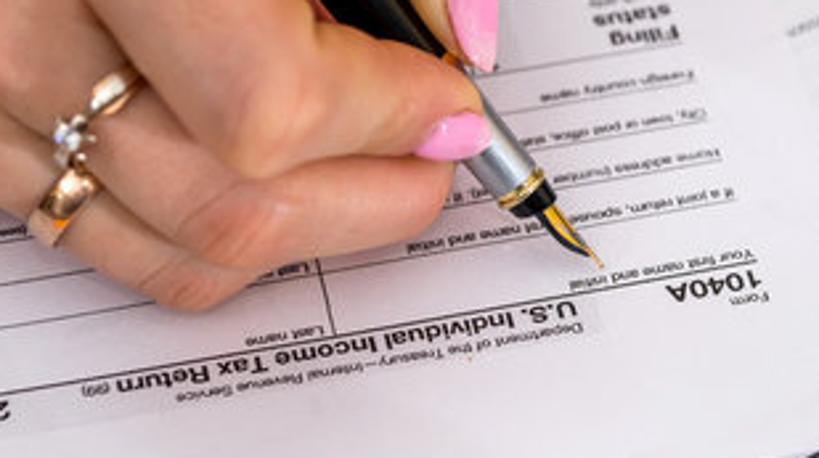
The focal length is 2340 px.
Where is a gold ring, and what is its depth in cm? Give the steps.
Pixel: (94, 109)
Opposite edges: (54, 157), (133, 67)
Apparent size = sqrt((133 - 54)^2 + (157 - 67)^2) = 120 px
Physical size ≈ 1.8 cm
Depth = focal length * physical size / apparent size = 2340 * 1.8 / 120 = 35.1 cm
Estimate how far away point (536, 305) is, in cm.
37.8
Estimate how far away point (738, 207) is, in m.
0.392
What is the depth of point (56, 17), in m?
0.350
